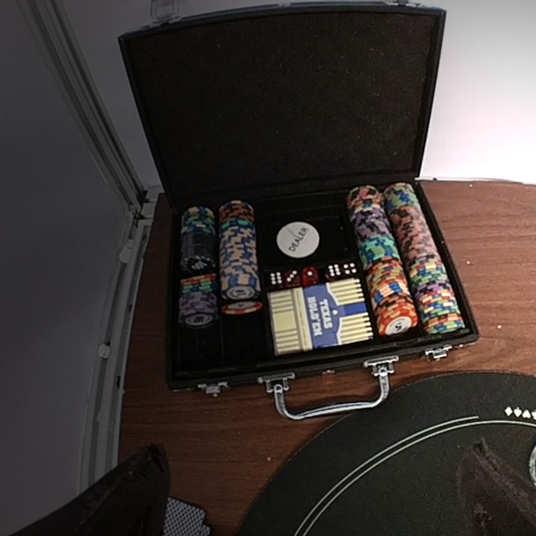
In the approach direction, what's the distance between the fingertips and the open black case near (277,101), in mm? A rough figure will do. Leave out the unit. 313
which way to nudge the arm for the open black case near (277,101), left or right left
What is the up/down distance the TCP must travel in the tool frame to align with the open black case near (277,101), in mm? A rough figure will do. 102 up
